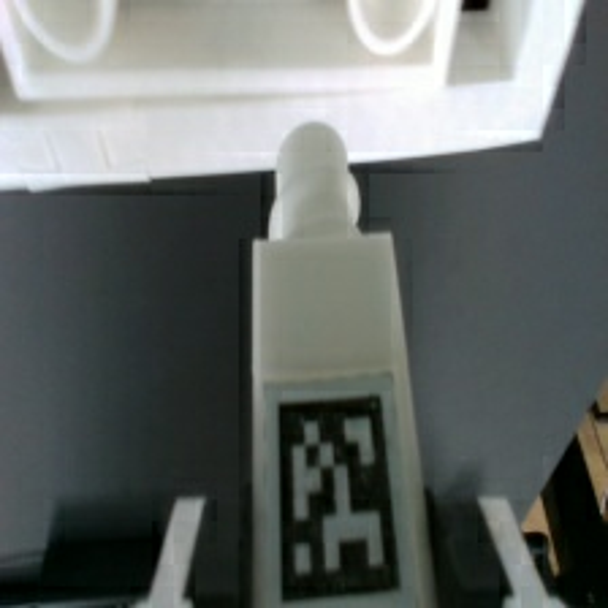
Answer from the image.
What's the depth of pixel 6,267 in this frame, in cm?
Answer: 24.2cm
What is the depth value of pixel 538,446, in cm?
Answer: 38.9cm
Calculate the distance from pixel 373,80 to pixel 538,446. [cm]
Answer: 31.1cm
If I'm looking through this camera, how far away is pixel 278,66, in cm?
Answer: 16.6cm
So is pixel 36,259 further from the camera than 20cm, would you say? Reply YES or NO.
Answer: YES
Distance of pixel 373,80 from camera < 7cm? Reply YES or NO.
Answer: NO
